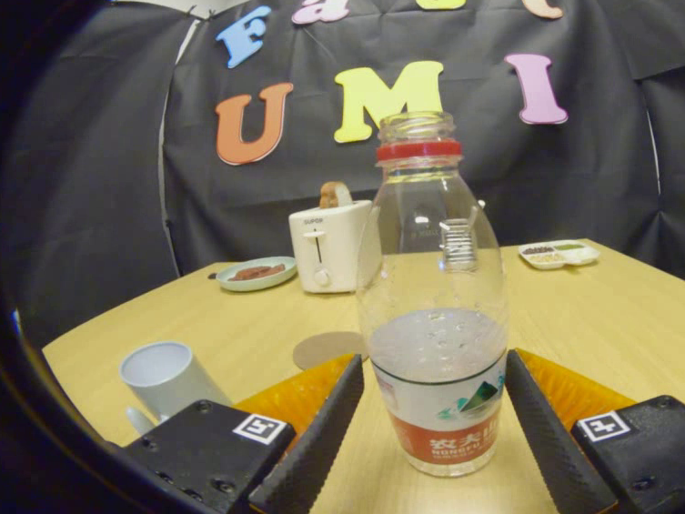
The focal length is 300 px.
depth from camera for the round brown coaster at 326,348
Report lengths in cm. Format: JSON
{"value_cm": 33}
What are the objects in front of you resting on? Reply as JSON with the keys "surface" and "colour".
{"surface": "table", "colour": "light wood"}
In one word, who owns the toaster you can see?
Unknown
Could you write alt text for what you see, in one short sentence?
A two-fingered gripper holds a clear plastic bottle in front of a toaster and a mug, with colourful letters on a dark backdrop.
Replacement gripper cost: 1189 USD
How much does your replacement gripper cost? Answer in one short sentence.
The replacement gripper costs 1189 USD.
